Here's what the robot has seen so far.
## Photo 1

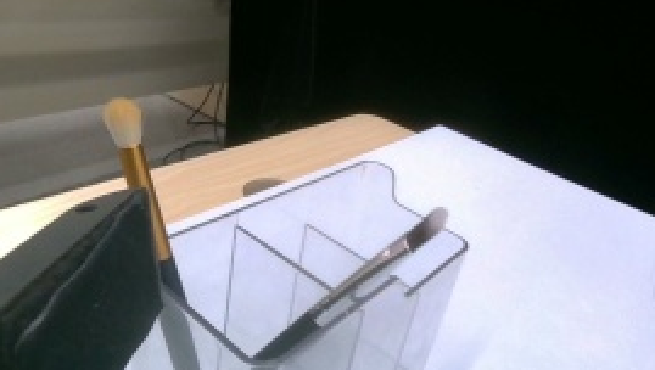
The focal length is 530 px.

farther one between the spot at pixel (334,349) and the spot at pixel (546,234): spot at pixel (546,234)
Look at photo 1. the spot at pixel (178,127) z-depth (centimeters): 202.1
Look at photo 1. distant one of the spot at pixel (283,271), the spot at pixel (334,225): spot at pixel (334,225)
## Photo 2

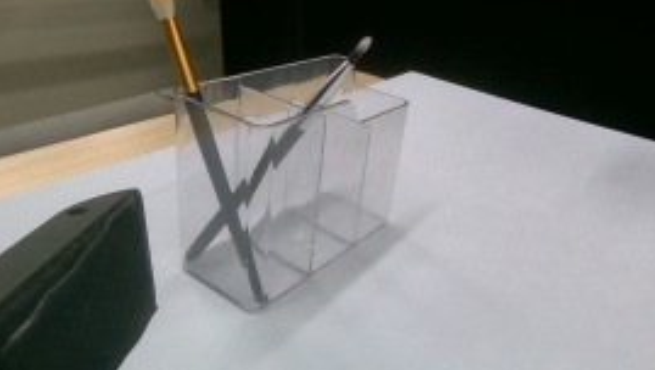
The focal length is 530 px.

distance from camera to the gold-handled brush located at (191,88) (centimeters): 24.8
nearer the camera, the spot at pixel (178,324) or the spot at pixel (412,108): spot at pixel (178,324)
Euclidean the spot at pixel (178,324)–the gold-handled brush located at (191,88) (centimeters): 11.1
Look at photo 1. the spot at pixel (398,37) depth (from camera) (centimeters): 133.5
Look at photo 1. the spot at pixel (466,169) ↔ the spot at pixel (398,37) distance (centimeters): 89.5
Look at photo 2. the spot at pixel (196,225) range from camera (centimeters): 26.9
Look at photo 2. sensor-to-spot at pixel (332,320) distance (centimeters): 26.7
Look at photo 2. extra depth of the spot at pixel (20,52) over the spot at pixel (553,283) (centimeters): 107.9
